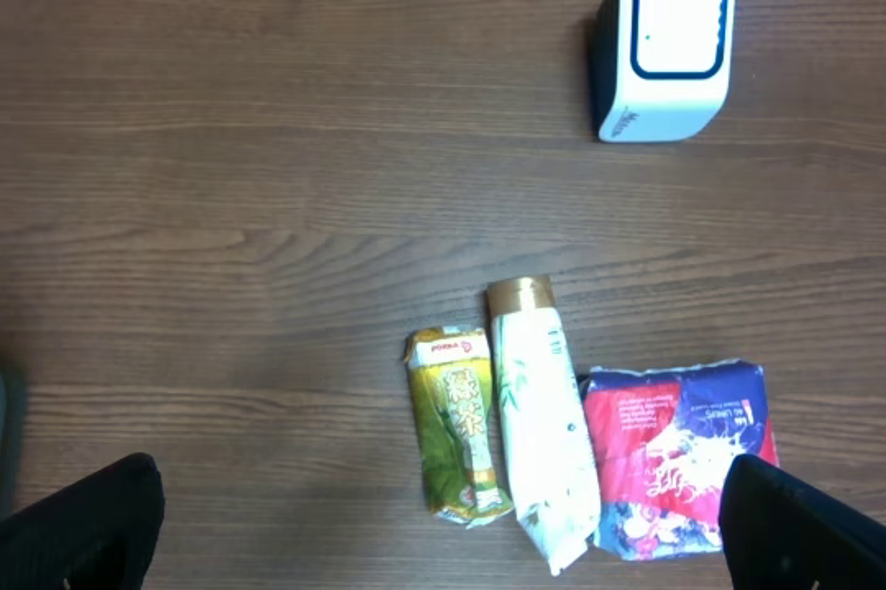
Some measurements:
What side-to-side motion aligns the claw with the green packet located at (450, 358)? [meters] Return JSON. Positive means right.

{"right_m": 0.013}

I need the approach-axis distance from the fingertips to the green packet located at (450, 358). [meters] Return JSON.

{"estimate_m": 0.244}

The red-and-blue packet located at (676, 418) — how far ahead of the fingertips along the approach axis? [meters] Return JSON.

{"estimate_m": 0.217}

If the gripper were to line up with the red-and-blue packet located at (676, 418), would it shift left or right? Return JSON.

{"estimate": "right"}

